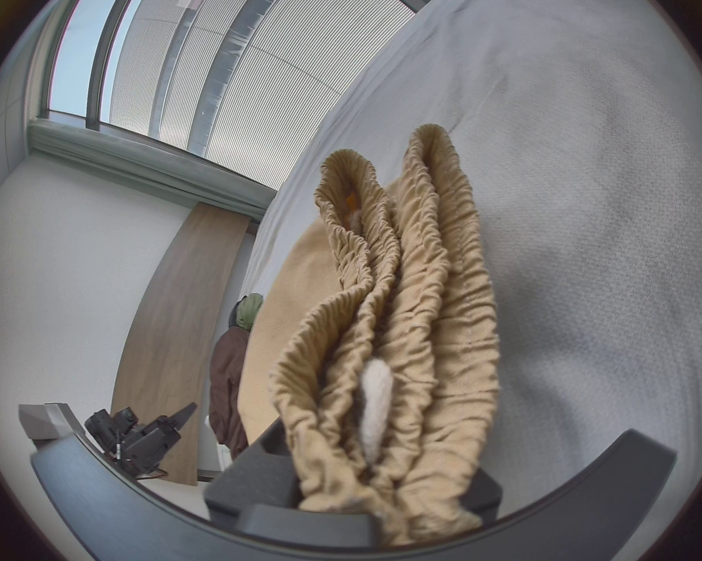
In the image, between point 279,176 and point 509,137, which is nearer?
point 509,137

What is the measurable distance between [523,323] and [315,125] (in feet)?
4.210

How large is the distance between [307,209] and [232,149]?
1101 millimetres

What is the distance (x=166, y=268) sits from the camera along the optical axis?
813mm

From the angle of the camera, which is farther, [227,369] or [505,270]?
[227,369]

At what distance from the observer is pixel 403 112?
0.180 m

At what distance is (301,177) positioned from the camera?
21.87 inches

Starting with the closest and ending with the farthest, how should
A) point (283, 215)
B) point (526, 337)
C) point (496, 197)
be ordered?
1. point (526, 337)
2. point (496, 197)
3. point (283, 215)

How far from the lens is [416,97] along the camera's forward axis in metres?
0.168

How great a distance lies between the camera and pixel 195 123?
81.9 centimetres

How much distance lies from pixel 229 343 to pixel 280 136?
112.5 cm

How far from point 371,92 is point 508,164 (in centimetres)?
42.5

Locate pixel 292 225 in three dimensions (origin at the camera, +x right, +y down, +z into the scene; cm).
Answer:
(-13.0, -12.2, 42.9)

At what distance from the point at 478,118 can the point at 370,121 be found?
214 mm

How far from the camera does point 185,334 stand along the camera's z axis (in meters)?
0.741

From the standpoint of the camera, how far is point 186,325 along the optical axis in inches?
30.02

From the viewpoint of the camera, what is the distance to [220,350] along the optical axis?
1.544 feet

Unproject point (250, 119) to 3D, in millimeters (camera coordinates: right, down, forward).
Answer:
(-568, -898, 864)

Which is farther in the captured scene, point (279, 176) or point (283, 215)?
point (279, 176)

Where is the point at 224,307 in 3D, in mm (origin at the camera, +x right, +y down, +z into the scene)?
(-659, 142, 940)

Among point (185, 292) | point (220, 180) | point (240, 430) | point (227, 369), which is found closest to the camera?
point (240, 430)

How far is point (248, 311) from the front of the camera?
442 millimetres

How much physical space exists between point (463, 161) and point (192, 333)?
1078mm
